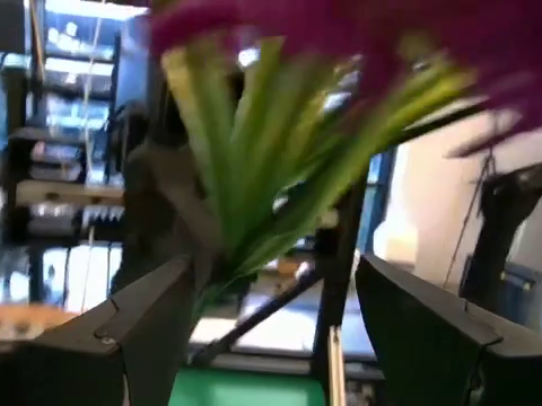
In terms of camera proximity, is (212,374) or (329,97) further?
(212,374)

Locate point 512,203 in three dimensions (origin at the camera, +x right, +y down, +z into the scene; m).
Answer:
(0.478, 0.001, 0.756)

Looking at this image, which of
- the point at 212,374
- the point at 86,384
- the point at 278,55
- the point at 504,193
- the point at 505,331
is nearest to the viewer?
the point at 86,384

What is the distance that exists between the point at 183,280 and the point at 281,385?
662mm

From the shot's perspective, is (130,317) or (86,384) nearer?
(86,384)

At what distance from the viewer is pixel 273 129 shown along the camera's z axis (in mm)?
103

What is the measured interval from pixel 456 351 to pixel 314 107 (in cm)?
6.7

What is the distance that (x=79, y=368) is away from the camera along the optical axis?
37 mm

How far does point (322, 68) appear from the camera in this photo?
0.095m

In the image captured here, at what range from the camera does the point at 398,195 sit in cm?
329.7

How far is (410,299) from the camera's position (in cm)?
7.4

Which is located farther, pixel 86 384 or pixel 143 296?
pixel 143 296

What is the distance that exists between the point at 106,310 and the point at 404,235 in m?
3.458

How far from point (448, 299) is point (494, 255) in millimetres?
814

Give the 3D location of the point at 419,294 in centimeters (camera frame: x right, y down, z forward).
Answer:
(3.0, 1.9, 7.6)

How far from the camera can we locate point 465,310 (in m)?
0.071

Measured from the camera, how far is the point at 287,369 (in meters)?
0.690

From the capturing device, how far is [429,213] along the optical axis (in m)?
3.224

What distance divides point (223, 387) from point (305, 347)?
168mm

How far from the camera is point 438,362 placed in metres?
0.063

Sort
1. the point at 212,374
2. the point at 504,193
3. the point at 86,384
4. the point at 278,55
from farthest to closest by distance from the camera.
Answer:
1. the point at 504,193
2. the point at 212,374
3. the point at 278,55
4. the point at 86,384

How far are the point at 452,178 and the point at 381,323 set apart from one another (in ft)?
11.114

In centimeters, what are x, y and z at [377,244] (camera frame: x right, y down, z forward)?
(95.5, 37.3, 337.5)
